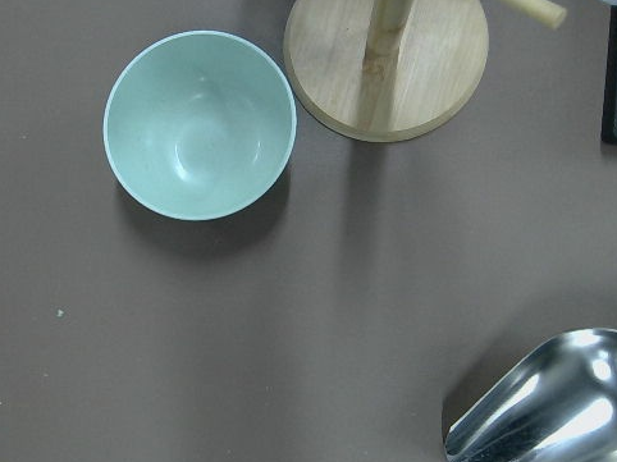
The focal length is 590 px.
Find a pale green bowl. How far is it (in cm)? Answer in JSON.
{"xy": [201, 114], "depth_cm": 45.6}
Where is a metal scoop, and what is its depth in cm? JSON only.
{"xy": [554, 434], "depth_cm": 39.0}
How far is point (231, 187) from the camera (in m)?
0.44
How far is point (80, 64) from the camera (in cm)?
48.3
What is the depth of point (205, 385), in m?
0.44
